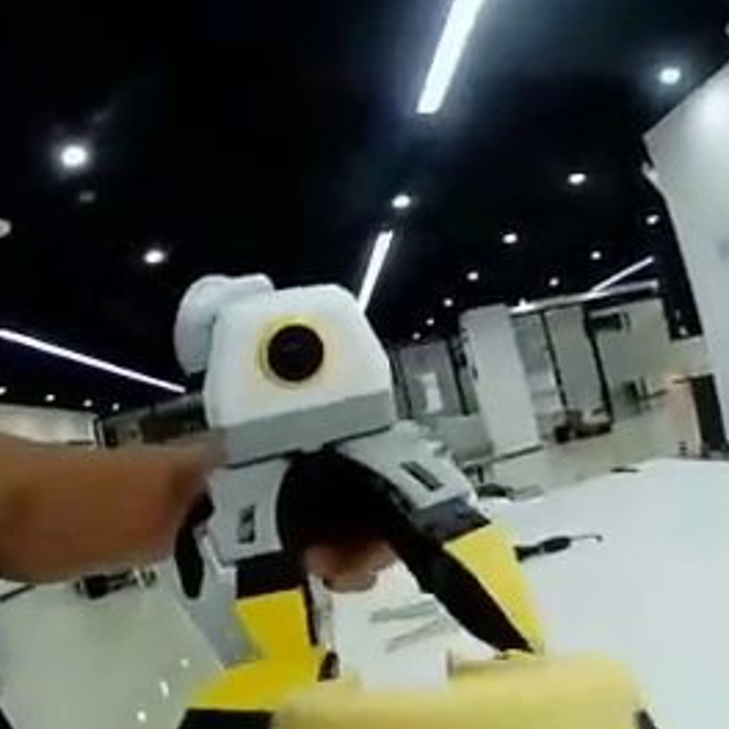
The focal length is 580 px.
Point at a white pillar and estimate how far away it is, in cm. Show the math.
Position in the image: (492, 352)
Edge pixels: (483, 311), (516, 450)
Apparent size = sqrt((516 - 483)^2 + (450 - 311)^2) = 143 px
Actual size: about 136.1 cm
Distance from the camera = focal length * actual size / apparent size = 580 * 136.1 / 143 = 552.0 cm
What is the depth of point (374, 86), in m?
2.68
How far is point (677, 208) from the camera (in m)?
3.30
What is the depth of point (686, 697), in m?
0.54
